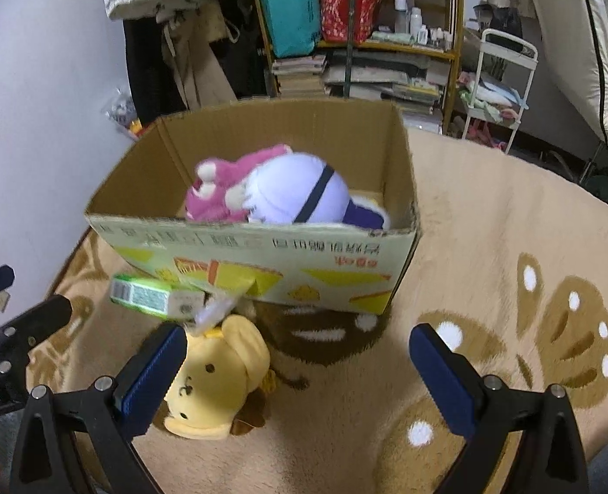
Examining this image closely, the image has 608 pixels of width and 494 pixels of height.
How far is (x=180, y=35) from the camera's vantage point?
2.084ft

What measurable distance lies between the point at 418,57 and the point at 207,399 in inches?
42.51

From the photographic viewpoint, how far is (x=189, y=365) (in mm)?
160

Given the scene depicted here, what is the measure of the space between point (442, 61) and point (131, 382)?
1097mm

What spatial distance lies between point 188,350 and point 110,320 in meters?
0.155

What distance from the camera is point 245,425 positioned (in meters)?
0.159

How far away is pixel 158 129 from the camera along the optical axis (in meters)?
0.238

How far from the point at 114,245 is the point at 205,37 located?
3.045 ft

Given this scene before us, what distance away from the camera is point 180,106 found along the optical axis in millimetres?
842

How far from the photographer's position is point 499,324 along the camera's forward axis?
19.1 centimetres

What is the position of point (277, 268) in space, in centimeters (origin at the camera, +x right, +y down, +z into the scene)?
(-1.6, 1.3, 16.6)

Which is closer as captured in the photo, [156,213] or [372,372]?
[372,372]

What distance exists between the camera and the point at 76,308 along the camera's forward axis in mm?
261

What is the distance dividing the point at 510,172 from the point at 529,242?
0.136m

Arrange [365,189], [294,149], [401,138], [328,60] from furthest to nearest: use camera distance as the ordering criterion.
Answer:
[328,60], [365,189], [294,149], [401,138]

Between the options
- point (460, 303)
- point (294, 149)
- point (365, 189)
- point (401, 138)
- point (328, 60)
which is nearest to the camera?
point (401, 138)

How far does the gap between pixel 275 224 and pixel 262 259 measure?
37mm

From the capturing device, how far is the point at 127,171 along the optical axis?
209 mm

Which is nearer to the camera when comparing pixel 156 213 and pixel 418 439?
pixel 418 439

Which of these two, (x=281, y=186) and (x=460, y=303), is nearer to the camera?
(x=281, y=186)

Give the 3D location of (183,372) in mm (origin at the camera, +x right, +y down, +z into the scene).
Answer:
(-84, 87, 160)

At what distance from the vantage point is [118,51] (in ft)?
2.213

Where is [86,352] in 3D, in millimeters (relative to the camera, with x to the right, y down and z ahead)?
(-250, 122, 215)
